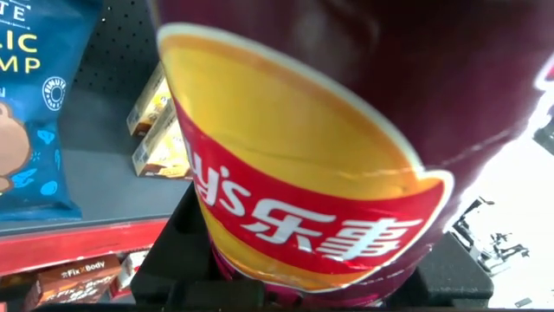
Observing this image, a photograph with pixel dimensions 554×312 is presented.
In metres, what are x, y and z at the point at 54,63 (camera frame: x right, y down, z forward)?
(-0.208, -0.083, 0.273)

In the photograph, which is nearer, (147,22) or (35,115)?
(35,115)

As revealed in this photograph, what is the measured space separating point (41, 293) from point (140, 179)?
9.67 inches

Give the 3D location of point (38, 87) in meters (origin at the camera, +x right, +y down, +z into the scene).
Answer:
(-0.212, -0.058, 0.258)

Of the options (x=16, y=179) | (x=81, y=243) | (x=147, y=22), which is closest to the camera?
(x=16, y=179)

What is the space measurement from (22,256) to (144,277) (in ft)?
1.029

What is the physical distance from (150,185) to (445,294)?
0.428 meters

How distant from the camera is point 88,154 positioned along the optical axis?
1.301 ft

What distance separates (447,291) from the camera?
0.070 metres

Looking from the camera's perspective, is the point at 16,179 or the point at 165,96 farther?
the point at 165,96

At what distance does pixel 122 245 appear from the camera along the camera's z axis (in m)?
0.366

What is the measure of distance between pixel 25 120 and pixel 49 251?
14.5 centimetres

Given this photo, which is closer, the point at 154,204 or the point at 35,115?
the point at 35,115

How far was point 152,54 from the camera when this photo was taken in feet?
1.611

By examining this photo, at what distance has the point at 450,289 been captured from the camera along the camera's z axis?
2.78 inches

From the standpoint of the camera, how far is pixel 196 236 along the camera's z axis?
0.271 ft

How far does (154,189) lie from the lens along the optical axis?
433 mm

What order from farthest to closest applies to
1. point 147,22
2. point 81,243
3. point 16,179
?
1. point 147,22
2. point 81,243
3. point 16,179

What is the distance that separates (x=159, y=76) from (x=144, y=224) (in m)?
0.220

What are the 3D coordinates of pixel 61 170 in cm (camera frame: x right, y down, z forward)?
(-22.1, 2.0, 29.7)

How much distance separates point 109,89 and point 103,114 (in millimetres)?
58

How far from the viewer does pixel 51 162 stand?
0.279 m

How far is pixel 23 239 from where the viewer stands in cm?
28.4
